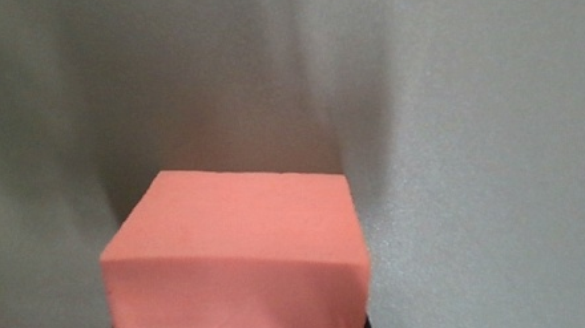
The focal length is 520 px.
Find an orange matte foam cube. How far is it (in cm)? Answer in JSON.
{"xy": [238, 271], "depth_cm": 11.3}
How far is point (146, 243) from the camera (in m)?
0.12
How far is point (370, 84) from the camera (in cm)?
16.1
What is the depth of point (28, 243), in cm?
17.9
